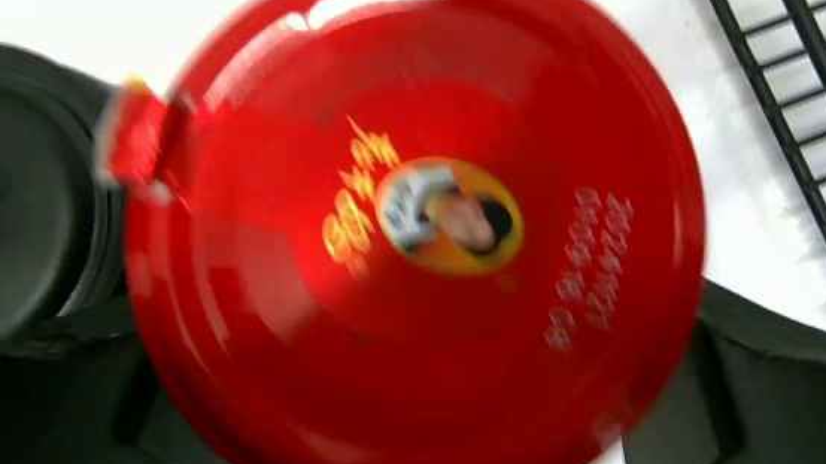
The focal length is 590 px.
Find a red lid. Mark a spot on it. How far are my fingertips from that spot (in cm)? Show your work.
Where the fingertips would meet: at (453, 232), depth ≈ 14.9 cm
Red lid: at (415, 221), depth ≈ 7.4 cm
Forward = object depth − fingertip depth = 7.4 − 14.9 = -7.5 cm
Right of the fingertips ≈ -0.2 cm
Down from the fingertips ≈ -1.0 cm
Straight-line distance = √(forward² + right² + down²) = √((-7.5)² + (-0.2)² + (-1.0)²) = 7.6 cm
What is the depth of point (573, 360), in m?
0.071
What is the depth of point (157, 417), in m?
0.078
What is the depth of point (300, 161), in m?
0.073
